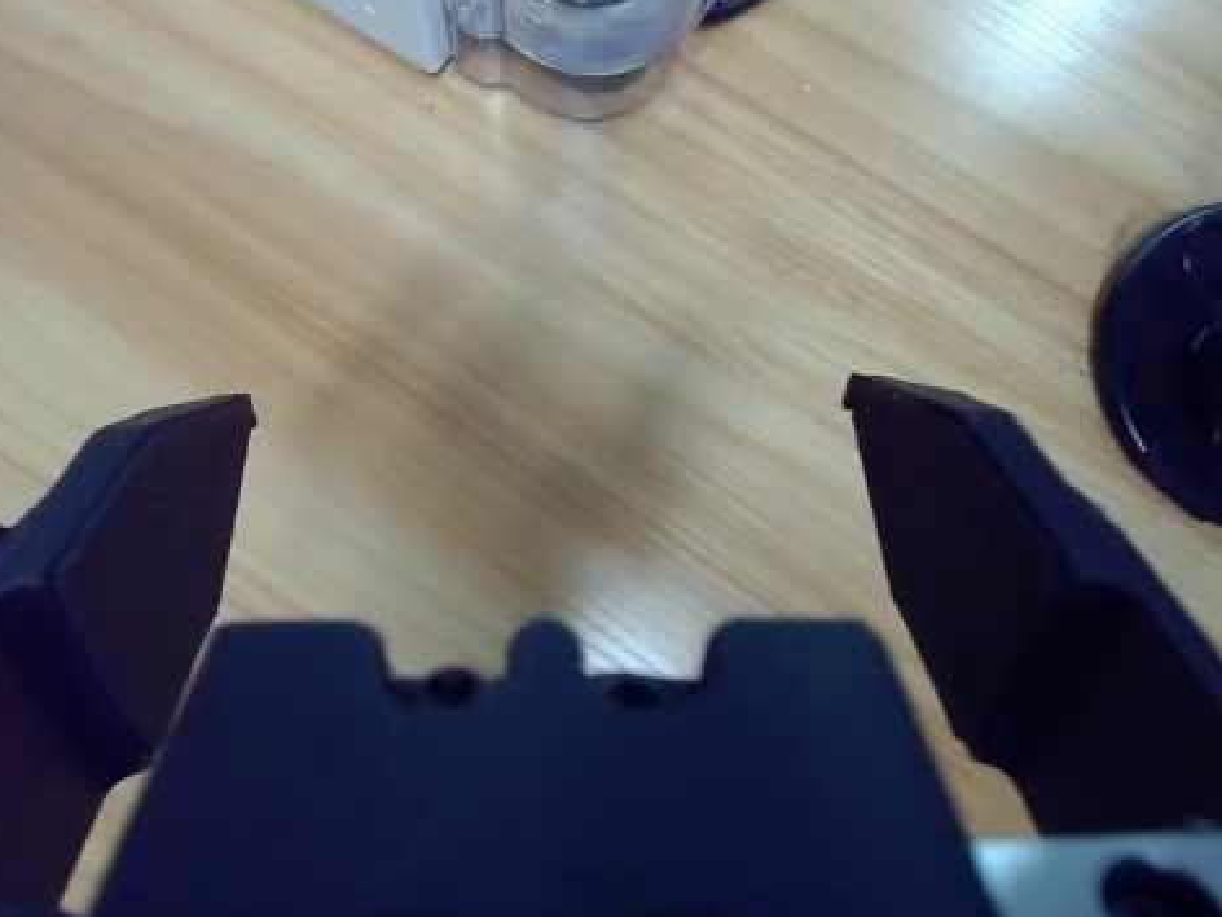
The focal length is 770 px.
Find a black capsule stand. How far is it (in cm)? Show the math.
Pixel: (1218, 366)
Edges: (1220, 205), (1220, 524)
Apparent span = 524 − 205 = 319 px
Physical span ≈ 10.5 cm
Distance = focal length × physical span ÷ apparent span = 770 × 10.5 ÷ 319 = 25.3 cm
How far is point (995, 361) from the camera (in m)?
0.25
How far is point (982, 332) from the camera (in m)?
0.25
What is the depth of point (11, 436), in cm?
24.6
